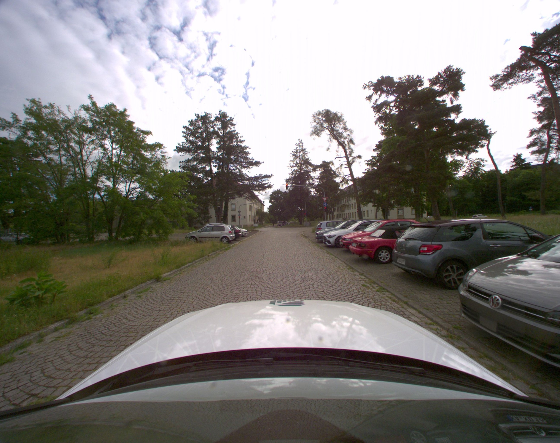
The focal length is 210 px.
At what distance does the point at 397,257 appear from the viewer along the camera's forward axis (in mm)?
5463

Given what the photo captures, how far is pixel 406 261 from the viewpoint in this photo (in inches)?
202

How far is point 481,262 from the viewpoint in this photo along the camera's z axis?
10.0 ft

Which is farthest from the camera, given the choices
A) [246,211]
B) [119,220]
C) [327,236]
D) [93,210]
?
[246,211]

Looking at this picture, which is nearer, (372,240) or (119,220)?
(372,240)

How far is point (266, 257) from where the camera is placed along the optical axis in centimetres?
885

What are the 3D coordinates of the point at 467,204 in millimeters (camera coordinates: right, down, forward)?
(69775, -5701, 79703)

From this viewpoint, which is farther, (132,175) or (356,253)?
(132,175)

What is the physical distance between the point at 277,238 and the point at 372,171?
10.5 m

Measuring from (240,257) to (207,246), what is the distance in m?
4.57

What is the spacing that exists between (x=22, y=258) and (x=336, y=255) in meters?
11.5

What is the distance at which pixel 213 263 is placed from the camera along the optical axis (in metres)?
8.39

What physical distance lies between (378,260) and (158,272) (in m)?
7.05

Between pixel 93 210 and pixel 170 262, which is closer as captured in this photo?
pixel 170 262

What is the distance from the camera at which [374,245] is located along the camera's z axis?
23.7ft

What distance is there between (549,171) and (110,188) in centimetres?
6481

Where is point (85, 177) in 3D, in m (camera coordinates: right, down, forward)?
(-12.99, -2.73, 13.72)

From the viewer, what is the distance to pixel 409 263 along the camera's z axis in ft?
16.2

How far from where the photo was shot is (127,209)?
15837mm

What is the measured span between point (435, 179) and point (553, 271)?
16.2 metres

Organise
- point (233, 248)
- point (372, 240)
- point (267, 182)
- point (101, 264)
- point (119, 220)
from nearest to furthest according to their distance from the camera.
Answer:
point (372, 240) → point (101, 264) → point (233, 248) → point (119, 220) → point (267, 182)

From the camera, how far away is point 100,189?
13.2 m

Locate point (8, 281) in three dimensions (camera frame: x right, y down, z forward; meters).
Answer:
(-8.02, 1.76, 6.09)
